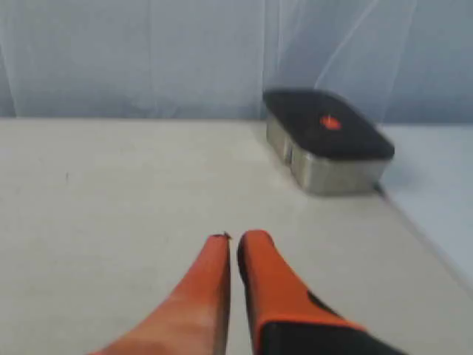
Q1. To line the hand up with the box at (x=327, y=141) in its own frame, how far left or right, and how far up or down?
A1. Right: 0.128 m, then down: 0.075 m.

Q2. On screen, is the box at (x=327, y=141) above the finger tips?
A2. Yes.

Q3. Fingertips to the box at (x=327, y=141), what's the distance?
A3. 0.404 m.

